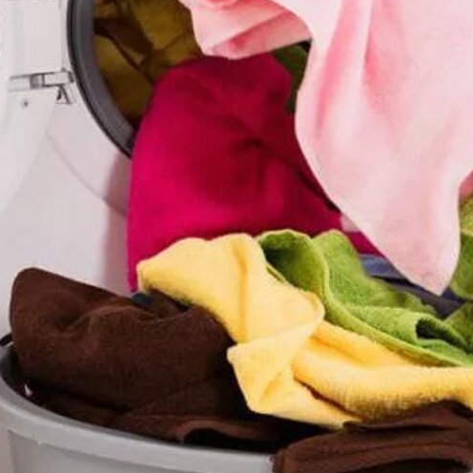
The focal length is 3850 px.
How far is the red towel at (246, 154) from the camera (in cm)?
361.7
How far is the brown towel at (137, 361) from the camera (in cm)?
316.6
